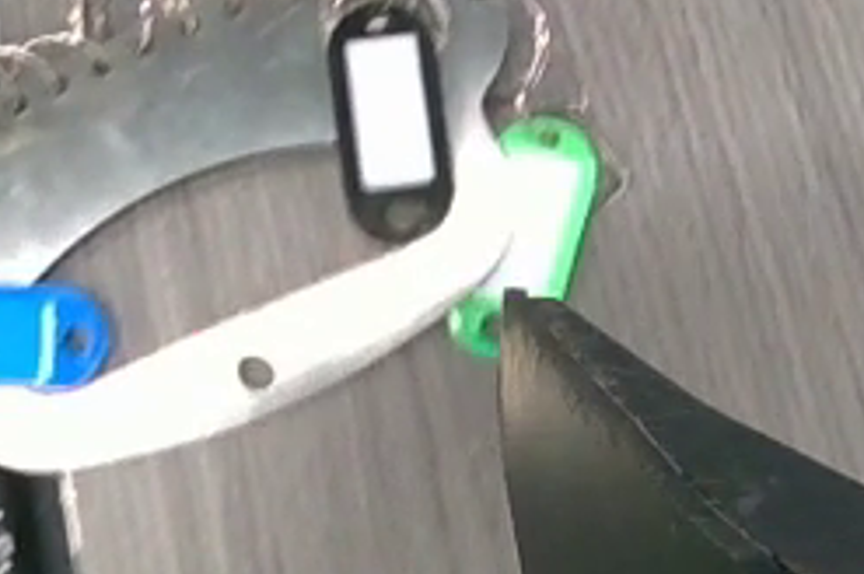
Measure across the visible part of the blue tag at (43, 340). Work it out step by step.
Real span ≈ 2.0 cm
Edges: (43, 285), (43, 386)
Span in pixels = 386 - 285 = 101 px
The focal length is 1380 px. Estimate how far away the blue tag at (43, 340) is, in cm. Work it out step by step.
Depth = focal length * real span / span in pixels = 1380 * 2.0 / 101 = 27.3 cm
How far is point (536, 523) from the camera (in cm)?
13.0
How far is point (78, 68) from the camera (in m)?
0.295
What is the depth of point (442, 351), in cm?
27.1
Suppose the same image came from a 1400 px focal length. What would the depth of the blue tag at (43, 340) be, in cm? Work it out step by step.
Depth = focal length * real span / span in pixels = 1400 * 2.0 / 101 = 27.7 cm
